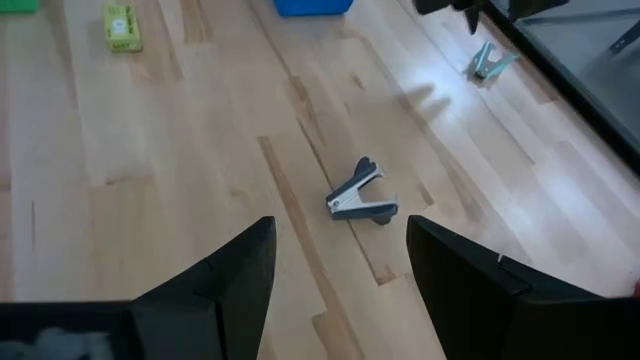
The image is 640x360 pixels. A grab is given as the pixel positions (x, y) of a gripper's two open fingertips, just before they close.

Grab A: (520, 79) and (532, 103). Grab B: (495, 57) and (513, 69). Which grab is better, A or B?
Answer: B

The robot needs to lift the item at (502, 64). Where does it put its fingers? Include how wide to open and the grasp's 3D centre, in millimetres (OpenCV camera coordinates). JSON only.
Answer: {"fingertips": [[491, 56], [511, 73]], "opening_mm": 34, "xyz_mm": [243, -152, 428]}

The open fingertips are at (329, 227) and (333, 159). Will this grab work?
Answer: No

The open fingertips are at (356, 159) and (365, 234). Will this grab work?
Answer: Yes

